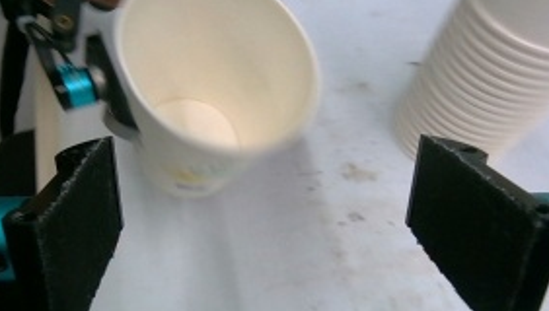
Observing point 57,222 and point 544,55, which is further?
point 544,55

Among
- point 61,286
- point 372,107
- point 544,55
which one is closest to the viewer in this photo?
point 61,286

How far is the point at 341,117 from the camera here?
29.5 centimetres

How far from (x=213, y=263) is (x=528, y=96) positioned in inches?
7.12

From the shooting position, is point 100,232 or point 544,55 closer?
point 100,232

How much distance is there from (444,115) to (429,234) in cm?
16.4

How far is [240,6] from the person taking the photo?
174 mm

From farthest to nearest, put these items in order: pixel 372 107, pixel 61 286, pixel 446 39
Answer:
pixel 372 107 > pixel 446 39 > pixel 61 286

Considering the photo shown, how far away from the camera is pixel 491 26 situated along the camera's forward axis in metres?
0.208

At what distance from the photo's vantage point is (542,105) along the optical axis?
9.25 inches

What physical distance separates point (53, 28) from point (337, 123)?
0.599 feet

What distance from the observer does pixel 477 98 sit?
0.773ft

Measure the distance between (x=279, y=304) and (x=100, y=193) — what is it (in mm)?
145

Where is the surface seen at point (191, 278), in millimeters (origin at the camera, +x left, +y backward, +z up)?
(44, -215, -65)

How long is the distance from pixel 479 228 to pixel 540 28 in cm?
14.9

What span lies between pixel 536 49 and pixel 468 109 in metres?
0.045

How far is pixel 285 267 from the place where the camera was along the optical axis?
227 millimetres

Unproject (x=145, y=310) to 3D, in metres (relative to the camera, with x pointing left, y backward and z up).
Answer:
(0.065, -0.202, -0.078)

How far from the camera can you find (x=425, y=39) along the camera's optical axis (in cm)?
35.4

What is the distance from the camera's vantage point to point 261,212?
24.3 centimetres

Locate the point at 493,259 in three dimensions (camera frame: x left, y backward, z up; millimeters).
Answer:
(-42, -85, -20)

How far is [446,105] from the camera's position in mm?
249

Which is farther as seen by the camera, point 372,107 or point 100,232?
point 372,107
